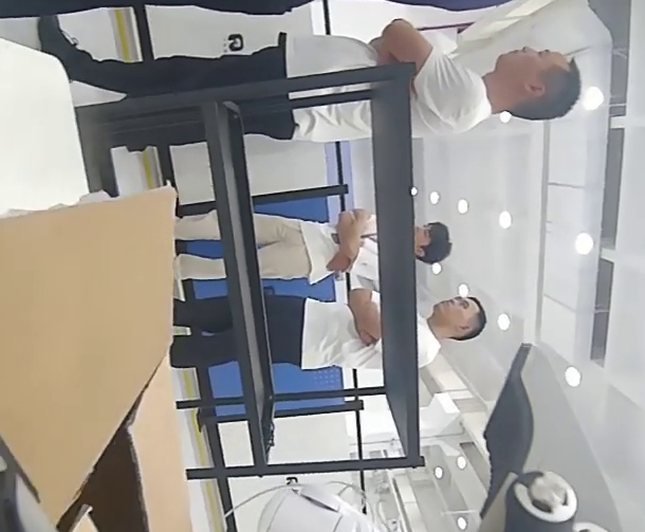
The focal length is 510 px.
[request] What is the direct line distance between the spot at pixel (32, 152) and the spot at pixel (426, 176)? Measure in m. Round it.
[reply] 6.43 m.
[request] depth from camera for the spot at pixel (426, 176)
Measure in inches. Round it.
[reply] 261 in.
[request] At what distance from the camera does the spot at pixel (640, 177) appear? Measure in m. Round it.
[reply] 5.44 m.
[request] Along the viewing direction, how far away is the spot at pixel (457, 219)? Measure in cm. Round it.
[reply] 663 cm.
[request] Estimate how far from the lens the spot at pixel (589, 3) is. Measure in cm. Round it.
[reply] 587 cm.
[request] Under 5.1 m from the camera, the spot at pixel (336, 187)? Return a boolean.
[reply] True
